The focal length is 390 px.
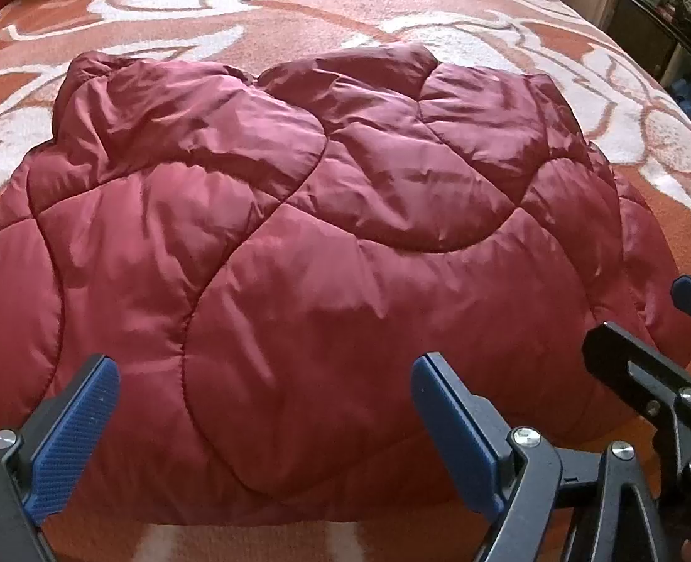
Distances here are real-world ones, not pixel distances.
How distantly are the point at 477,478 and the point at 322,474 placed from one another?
0.079m

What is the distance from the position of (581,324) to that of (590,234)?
0.194 ft

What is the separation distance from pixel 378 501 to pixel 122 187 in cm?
19.7

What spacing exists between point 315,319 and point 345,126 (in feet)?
0.414

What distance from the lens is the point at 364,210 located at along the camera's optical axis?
17.6 cm

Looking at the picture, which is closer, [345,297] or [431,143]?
[345,297]

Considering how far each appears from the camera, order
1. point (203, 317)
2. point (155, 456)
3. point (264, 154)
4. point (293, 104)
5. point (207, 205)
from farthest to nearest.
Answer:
1. point (293, 104)
2. point (264, 154)
3. point (207, 205)
4. point (203, 317)
5. point (155, 456)

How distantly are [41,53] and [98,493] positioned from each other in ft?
2.261

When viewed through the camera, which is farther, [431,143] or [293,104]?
[293,104]

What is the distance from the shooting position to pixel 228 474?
0.130 metres

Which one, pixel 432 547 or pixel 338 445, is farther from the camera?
pixel 432 547

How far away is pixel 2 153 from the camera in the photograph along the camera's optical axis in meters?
0.302

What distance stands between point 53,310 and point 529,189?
0.257 meters

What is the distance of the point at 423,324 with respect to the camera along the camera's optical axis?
0.501ft

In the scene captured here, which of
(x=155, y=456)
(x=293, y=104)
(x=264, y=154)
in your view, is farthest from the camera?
(x=293, y=104)

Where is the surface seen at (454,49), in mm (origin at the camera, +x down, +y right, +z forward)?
(-339, 183, 499)

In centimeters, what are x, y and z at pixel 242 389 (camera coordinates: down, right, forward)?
(4.1, -3.7, 13.7)

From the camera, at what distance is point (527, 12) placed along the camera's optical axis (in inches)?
26.33

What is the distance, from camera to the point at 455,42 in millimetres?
513

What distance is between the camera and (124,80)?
215mm

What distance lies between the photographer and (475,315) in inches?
6.25

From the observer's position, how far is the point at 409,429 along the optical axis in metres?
0.142

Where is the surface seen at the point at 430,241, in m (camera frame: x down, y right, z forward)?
(-0.017, 0.039, 0.172)
